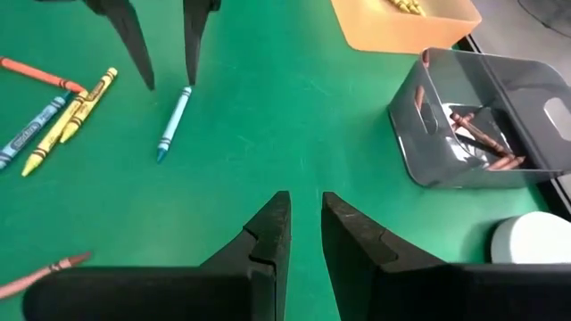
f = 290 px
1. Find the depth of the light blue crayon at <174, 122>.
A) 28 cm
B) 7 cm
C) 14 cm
A
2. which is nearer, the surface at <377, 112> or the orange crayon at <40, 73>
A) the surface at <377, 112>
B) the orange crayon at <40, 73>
B
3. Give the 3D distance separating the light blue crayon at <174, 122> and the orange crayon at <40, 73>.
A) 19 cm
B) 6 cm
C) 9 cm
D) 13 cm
D
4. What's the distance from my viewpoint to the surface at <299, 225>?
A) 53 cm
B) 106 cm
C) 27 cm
C
